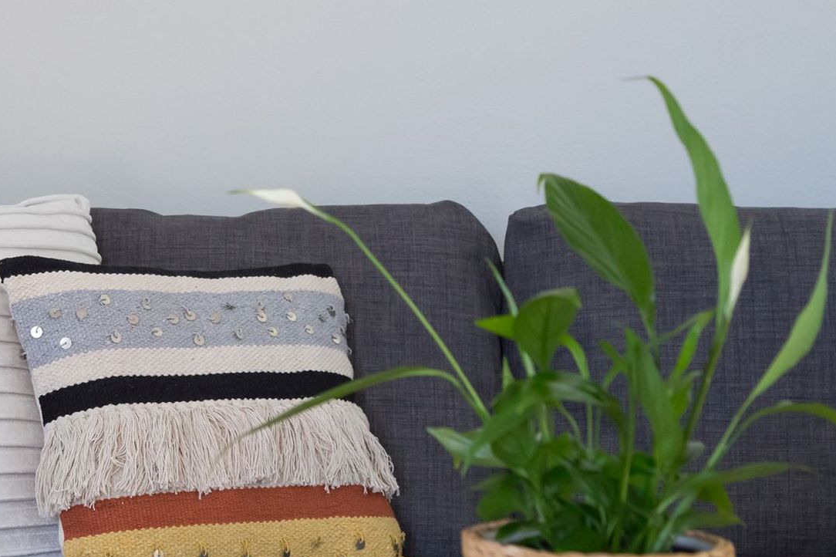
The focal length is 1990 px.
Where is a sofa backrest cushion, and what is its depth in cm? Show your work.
Pixel: (375, 327)
Edges: (95, 210), (474, 500)
Size in pixels = √((474 − 95)² + (500 − 210)²) = 477 px
Actual size ≈ 59.5 cm
Distance from the camera = focal length × actual size / size in pixels = 1990 × 59.5 / 477 = 248.2 cm
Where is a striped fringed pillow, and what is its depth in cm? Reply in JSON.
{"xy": [187, 446], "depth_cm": 220.2}
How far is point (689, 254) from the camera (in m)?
2.466
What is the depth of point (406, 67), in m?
2.730
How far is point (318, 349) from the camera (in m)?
2.334
